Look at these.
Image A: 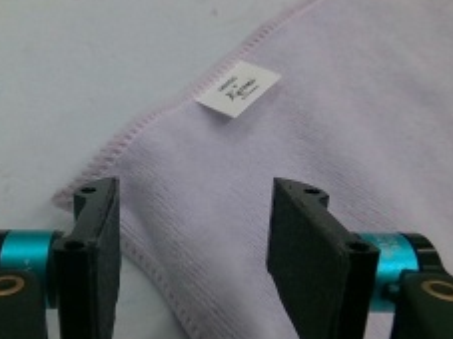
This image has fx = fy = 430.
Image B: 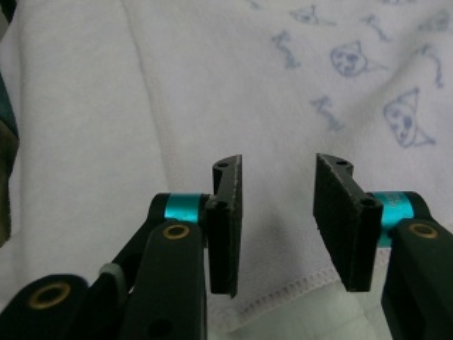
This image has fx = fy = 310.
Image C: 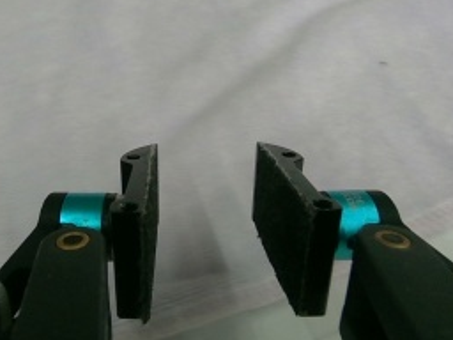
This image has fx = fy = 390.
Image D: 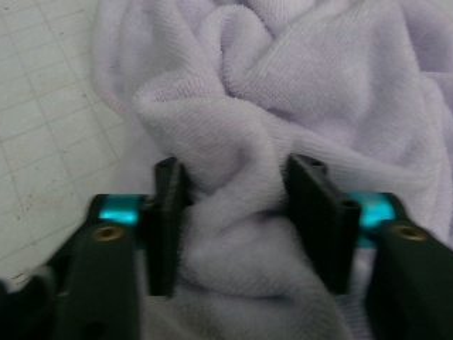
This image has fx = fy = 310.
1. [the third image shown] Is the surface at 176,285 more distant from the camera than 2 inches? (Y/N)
Y.
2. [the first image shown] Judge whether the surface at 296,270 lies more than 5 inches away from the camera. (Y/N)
N.
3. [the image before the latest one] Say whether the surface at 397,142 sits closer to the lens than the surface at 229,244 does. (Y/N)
N.
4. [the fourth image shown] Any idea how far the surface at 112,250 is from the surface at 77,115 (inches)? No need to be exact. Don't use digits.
Five inches.
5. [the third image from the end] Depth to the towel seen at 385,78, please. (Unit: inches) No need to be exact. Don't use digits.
Seven inches.
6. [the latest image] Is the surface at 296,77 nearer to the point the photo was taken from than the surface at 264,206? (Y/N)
N.
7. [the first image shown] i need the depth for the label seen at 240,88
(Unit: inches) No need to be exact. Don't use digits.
Seven inches.
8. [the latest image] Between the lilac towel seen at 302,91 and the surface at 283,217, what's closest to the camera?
The surface at 283,217.
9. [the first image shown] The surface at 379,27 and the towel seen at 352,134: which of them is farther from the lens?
The surface at 379,27.
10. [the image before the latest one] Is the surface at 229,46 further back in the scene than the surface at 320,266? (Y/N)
Y.
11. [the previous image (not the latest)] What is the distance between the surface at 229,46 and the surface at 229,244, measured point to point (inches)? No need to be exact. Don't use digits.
Three inches.
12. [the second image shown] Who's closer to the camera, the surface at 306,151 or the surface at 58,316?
The surface at 58,316.
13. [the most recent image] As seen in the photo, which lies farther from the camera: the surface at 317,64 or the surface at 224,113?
The surface at 317,64.
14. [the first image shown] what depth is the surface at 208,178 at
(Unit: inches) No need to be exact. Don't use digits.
Six inches.
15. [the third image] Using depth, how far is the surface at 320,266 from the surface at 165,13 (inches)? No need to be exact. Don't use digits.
Six inches.
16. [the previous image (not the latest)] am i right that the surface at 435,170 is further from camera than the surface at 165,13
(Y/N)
N.
